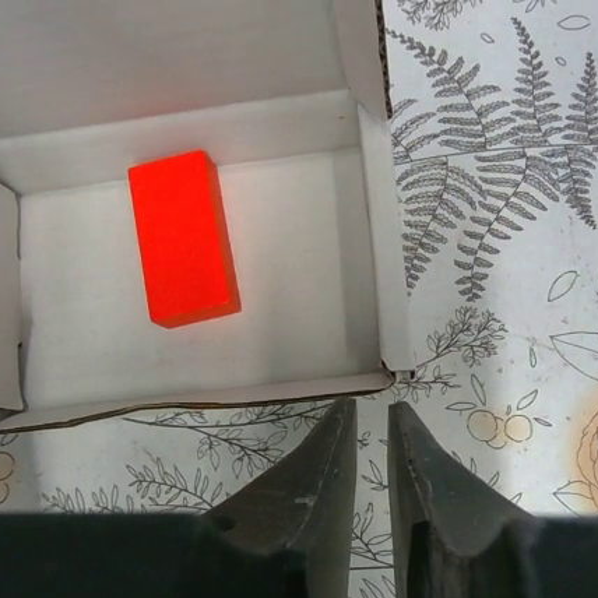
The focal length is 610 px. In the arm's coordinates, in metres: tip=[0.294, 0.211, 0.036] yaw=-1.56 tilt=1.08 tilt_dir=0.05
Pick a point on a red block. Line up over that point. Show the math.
Red block: pixel (189, 275)
Spot straight below the gripper: (380, 425)
Offset right in the picture ~ -0.056 m
Offset up in the picture ~ 0.043 m
Picture right, in the arm's axes = (cos(yaw), sin(yaw)) = (cos(-1.56), sin(-1.56)) = (0.011, -1.000)
Picture up, in the arm's axes = (-sin(yaw), cos(yaw)) = (1.000, 0.011)
Move = offset right * picture right + offset up * picture up = -0.056 * (0.011, -1.000) + 0.043 * (1.000, 0.011) = (0.042, 0.056) m
New position = tip + move = (0.294, 0.211) + (0.042, 0.056) = (0.336, 0.267) m
Distance to move = sqrt(0.042**2 + 0.056**2) = 0.070 m
Lined up before moving (within 0.02 m)? 0.070 >= 0.02, so no
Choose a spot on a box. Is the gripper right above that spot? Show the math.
Box: pixel (53, 91)
Spot straight below the gripper: (380, 425)
Offset right in the picture ~ -0.085 m
Offset up in the picture ~ 0.086 m
Picture right, in the arm's axes = (cos(yaw), sin(yaw)) = (cos(-1.56), sin(-1.56)) = (0.011, -1.000)
Picture up, in the arm's axes = (-sin(yaw), cos(yaw)) = (1.000, 0.011)
Move = offset right * picture right + offset up * picture up = -0.085 * (0.011, -1.000) + 0.086 * (1.000, 0.011) = (0.085, 0.086) m
New position = tip + move = (0.294, 0.211) + (0.085, 0.086) = (0.379, 0.297) m
Distance to move = sqrt(0.085**2 + 0.086**2) = 0.121 m
Lined up (within 0.02 m)? 0.121 >= 0.02, so no
